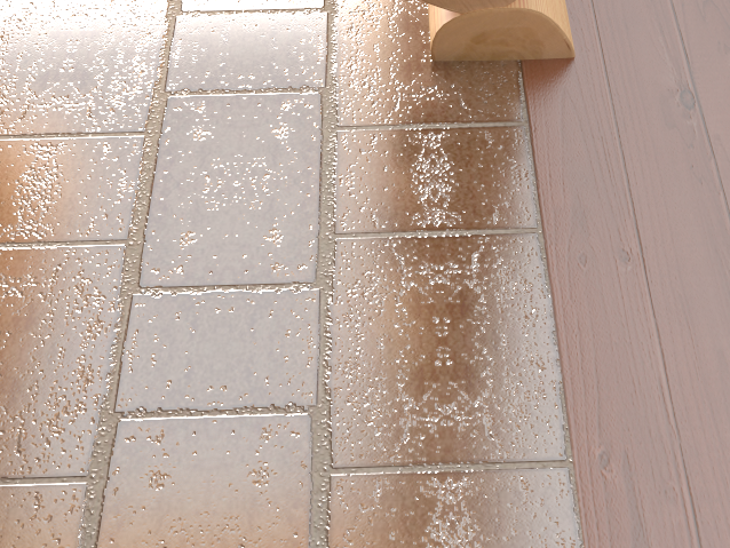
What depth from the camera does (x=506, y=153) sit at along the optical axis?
7.06 feet

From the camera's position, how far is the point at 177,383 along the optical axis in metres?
1.85

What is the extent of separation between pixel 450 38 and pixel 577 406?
934 mm

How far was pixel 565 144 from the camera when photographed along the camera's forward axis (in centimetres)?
216

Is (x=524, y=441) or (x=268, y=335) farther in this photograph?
(x=268, y=335)

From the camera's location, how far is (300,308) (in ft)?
6.35

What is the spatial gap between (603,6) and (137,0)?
1.12 meters

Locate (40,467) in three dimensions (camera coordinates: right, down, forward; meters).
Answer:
(-0.55, 0.33, 1.76)

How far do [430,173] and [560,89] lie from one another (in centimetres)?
38

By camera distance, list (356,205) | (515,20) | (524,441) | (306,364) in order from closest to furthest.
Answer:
(524,441), (306,364), (356,205), (515,20)

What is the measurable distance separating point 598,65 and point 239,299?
3.26ft

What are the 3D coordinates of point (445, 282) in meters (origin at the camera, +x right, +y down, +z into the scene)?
(0.16, 0.02, 1.96)

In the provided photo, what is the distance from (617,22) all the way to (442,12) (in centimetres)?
44

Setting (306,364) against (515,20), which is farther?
(515,20)

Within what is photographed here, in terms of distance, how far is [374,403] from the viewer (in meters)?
1.80

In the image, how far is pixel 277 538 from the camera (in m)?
1.66

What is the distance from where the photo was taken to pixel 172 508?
66.9 inches

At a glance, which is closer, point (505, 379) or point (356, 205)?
point (505, 379)

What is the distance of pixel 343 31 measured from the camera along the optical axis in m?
2.41

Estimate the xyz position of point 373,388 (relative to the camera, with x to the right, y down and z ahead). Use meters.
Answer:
(0.02, 0.21, 1.82)

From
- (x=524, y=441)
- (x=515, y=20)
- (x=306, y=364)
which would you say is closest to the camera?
(x=524, y=441)

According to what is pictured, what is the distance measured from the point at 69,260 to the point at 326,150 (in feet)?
1.88

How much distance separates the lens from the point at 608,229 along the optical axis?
6.61 feet
